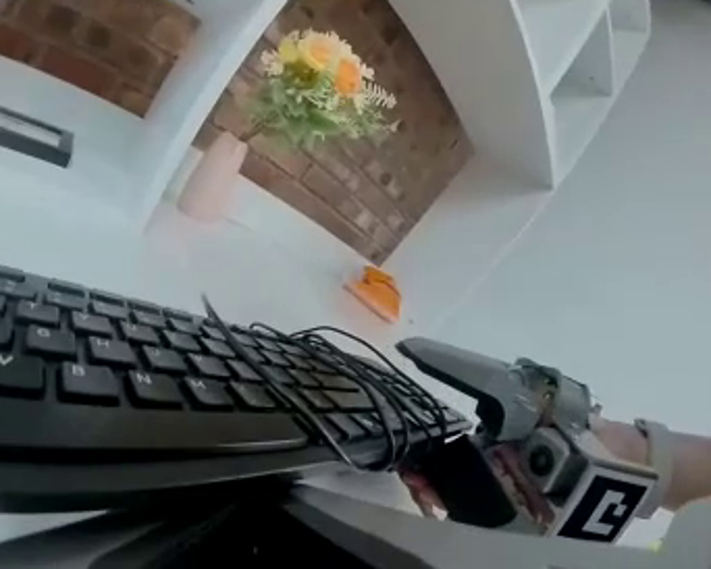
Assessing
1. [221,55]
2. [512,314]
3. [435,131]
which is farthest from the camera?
[435,131]

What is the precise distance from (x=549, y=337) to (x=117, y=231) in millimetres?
818

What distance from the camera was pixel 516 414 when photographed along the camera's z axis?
0.664 ft

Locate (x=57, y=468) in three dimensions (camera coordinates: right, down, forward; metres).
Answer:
(-0.060, 0.038, 0.038)

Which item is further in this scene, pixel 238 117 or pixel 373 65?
pixel 373 65

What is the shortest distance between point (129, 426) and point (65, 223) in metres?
0.22

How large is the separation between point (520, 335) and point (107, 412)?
80.8cm

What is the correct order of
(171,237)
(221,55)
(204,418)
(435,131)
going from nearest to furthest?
(204,418) → (221,55) → (171,237) → (435,131)

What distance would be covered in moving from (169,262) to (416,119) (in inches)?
30.38

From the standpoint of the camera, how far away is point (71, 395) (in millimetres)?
53

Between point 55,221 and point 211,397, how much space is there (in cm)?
21.4

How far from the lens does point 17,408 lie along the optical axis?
3.9 cm

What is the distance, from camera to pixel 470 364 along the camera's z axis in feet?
0.70

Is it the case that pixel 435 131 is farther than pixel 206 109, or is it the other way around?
pixel 435 131

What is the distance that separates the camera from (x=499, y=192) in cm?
82.8

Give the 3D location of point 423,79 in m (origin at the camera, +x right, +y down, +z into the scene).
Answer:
(0.188, -0.503, 0.751)

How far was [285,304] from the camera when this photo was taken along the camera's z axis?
388 mm

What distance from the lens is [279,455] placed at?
0.09 m

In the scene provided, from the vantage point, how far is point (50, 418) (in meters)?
0.04

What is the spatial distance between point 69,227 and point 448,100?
0.94 m

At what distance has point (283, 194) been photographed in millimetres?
704

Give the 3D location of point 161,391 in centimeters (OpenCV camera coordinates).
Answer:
(-5.6, 3.1, 7.6)
